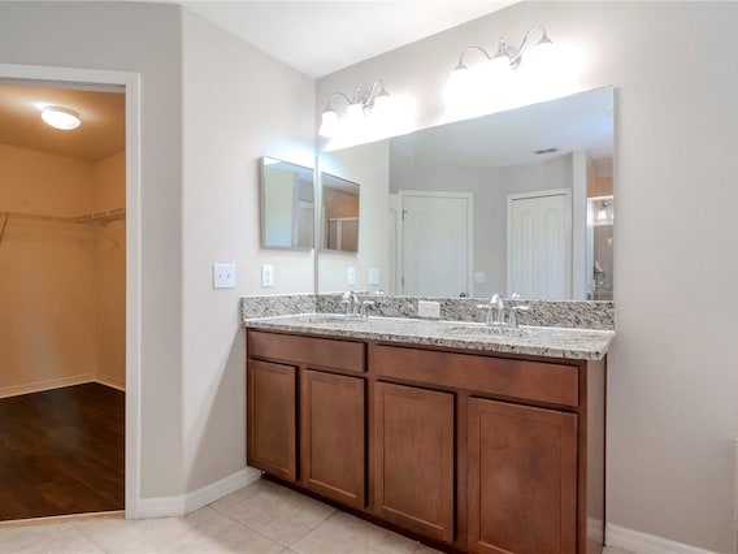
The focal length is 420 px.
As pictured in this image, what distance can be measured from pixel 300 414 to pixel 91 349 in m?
3.54

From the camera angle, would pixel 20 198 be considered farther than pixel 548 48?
Yes

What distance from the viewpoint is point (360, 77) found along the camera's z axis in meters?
2.51

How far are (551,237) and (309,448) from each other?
60.2 inches

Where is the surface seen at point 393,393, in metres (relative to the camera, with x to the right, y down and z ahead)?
(0.10, 0.49, 1.74)

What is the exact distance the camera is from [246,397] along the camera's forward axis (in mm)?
2317

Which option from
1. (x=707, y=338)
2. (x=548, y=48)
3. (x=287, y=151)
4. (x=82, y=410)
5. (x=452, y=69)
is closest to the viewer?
(x=707, y=338)

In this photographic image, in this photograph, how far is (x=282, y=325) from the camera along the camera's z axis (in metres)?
2.09

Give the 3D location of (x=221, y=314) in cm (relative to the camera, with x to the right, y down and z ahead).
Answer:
(-77, 19, 218)

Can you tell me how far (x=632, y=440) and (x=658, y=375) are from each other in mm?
288

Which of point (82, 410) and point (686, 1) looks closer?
point (686, 1)

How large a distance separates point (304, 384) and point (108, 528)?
1050mm

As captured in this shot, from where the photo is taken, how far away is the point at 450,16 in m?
2.05

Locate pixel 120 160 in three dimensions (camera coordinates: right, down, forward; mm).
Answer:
(-2452, -1146, 4133)

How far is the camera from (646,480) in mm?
1648

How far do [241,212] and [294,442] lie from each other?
4.07ft

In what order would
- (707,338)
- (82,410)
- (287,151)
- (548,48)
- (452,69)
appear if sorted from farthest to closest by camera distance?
1. (82,410)
2. (287,151)
3. (452,69)
4. (548,48)
5. (707,338)

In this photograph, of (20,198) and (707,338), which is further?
(20,198)

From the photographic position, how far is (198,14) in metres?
2.05

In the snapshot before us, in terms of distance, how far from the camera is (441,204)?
7.45ft

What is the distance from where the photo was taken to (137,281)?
1.96m

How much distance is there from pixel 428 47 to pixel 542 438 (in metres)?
1.99

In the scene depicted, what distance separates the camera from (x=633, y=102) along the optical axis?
5.56 feet
